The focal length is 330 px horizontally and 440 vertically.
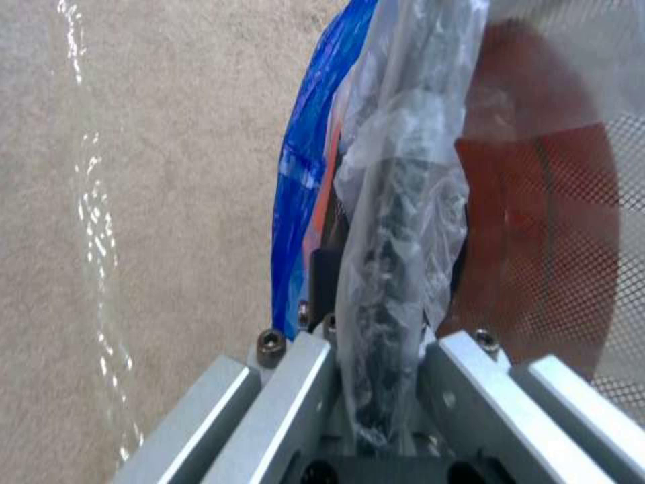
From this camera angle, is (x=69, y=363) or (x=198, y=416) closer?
(x=198, y=416)

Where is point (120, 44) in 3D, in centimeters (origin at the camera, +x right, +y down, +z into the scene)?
(-28.6, -20.8, 46.0)

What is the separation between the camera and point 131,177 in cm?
43.1

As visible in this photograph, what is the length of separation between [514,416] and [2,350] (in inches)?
19.07

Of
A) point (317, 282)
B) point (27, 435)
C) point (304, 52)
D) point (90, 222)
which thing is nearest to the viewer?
point (317, 282)

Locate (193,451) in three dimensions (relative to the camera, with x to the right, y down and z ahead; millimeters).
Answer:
(-26, 32, 66)

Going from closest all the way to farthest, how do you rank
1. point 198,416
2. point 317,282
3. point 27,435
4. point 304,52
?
point 198,416 < point 317,282 < point 27,435 < point 304,52

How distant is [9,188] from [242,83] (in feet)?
1.013

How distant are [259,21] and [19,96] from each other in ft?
1.105

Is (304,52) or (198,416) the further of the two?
(304,52)

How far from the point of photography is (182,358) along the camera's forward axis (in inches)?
16.09

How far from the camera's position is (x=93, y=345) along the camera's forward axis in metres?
0.381

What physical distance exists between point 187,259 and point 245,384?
0.387m

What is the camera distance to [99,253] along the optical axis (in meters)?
0.401

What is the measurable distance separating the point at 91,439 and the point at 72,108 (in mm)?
309

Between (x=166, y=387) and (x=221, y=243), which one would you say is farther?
(x=221, y=243)

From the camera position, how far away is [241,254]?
46.0 cm

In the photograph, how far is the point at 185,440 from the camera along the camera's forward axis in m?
0.067

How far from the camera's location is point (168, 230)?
43.4 centimetres

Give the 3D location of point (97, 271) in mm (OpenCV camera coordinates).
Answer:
(-274, 29, 397)

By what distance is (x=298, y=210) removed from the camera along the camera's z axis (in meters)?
0.154

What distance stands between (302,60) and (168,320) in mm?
375

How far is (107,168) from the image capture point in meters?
0.423
